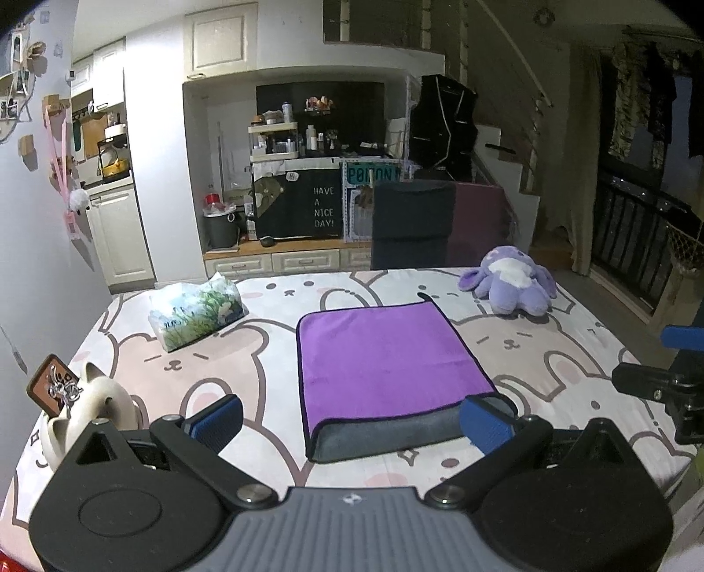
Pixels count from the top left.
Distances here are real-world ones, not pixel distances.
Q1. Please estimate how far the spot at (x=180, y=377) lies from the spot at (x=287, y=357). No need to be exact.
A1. Approximately 19 cm

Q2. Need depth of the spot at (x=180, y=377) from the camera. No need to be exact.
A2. Approximately 50 cm

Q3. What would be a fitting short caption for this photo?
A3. Robot gripper facing a purple cloth

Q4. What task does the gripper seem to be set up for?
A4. It seems to be about to handle or fold the cloth laid out in front of it.

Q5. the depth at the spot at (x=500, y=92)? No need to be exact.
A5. Approximately 174 cm

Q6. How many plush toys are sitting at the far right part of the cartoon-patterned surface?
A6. There is one plush toy there.

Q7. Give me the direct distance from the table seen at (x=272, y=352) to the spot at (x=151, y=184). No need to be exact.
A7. Approximately 201 cm

